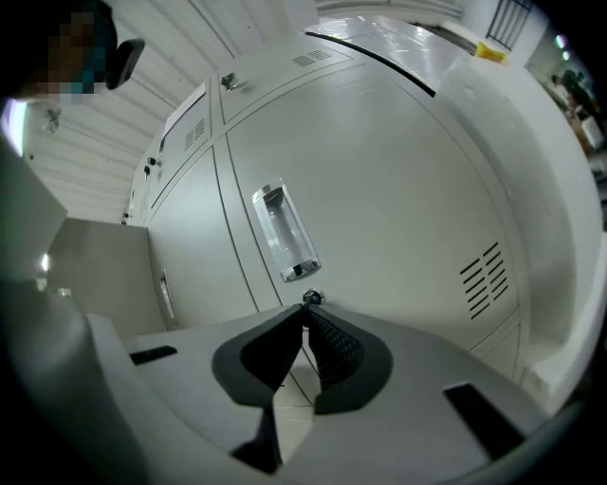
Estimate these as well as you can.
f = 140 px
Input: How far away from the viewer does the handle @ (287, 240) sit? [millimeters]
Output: From where the picture was taken, the handle @ (287, 240) is about 149 millimeters away.
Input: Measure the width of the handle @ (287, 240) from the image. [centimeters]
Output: The real-world width of the handle @ (287, 240) is close to 4.4 centimeters.
